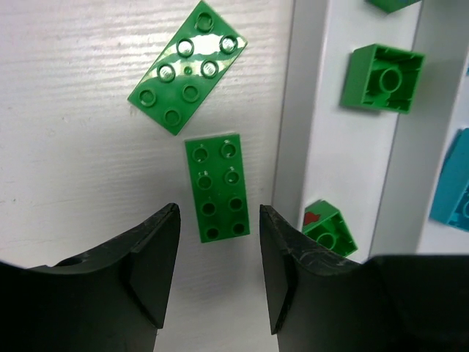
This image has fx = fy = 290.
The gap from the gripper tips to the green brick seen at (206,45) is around 3 inches.
